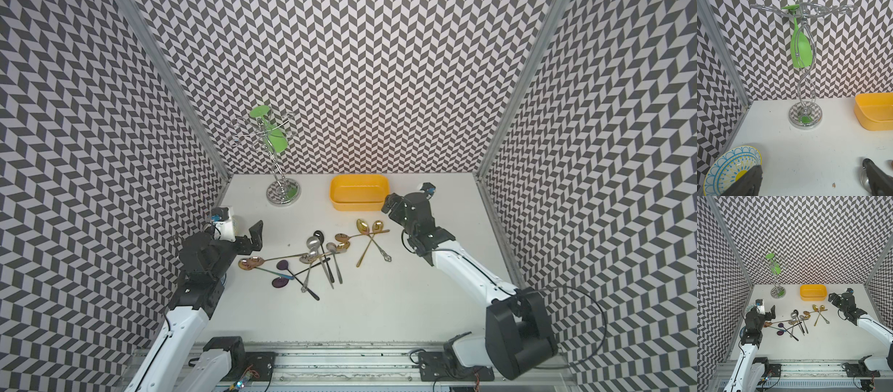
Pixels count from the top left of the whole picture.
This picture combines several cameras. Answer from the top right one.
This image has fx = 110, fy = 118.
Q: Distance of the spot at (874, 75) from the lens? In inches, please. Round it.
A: 20 inches
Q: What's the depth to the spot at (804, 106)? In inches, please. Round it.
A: 18 inches
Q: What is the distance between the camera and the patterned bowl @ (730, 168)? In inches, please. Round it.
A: 12 inches
